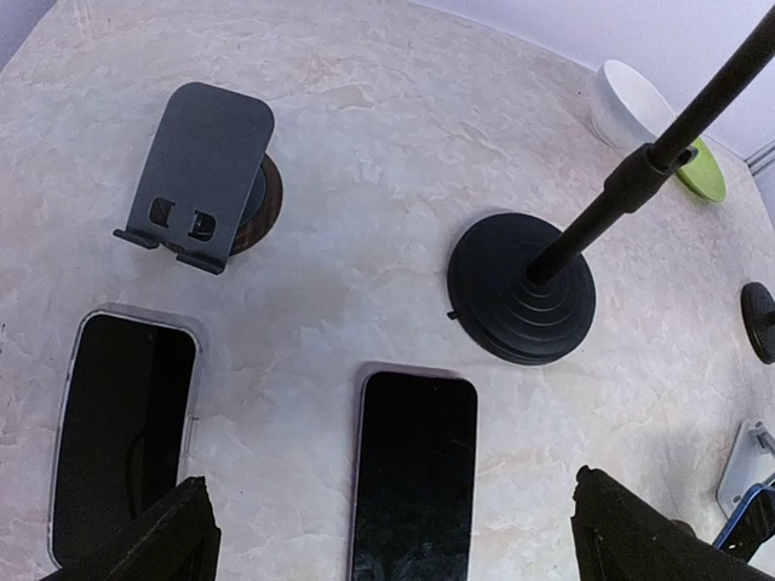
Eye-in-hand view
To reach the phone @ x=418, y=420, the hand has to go right.
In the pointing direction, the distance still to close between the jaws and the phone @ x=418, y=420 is 4.6 in.
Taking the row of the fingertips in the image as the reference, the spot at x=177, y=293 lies above it.
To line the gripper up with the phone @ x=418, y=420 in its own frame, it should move 0.6 in right and 3.3 in down.
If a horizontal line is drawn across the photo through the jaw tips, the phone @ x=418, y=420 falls above it.
